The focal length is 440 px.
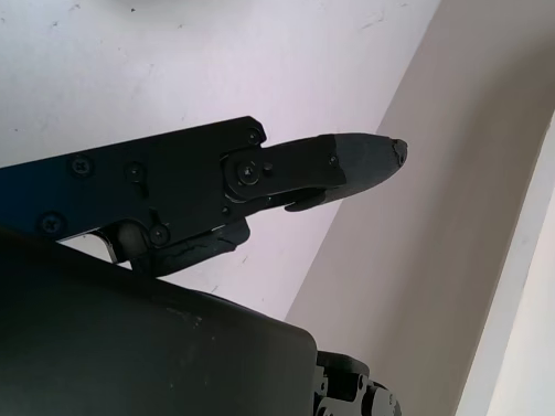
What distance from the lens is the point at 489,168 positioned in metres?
0.770

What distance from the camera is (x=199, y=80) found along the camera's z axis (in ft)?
1.148

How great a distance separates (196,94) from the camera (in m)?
0.352

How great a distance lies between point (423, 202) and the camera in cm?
75.3

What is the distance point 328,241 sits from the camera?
0.740 meters

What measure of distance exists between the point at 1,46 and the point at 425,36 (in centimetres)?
82.0

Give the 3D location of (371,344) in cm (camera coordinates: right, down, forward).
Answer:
(14.6, 21.4, 66.7)

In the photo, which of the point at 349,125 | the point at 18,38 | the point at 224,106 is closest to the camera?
the point at 18,38

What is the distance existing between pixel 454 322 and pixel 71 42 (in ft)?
2.094

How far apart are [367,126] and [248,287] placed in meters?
0.364

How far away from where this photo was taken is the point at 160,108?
32.3 cm

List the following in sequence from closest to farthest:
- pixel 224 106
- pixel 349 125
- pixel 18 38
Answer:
pixel 18 38, pixel 224 106, pixel 349 125

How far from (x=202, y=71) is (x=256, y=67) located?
0.261 feet

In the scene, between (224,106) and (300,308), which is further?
(300,308)

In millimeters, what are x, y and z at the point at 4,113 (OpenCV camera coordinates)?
(-142, -49, 228)

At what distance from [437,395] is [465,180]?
36.7 cm

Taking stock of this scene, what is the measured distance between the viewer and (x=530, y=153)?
0.776 meters

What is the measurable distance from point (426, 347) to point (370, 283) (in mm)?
130

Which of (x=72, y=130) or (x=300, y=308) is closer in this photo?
(x=72, y=130)

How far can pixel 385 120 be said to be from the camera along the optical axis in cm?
80.9

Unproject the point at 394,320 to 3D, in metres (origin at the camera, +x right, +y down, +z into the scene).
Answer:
(0.185, 0.178, 0.678)

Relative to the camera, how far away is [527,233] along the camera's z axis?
69.8 cm
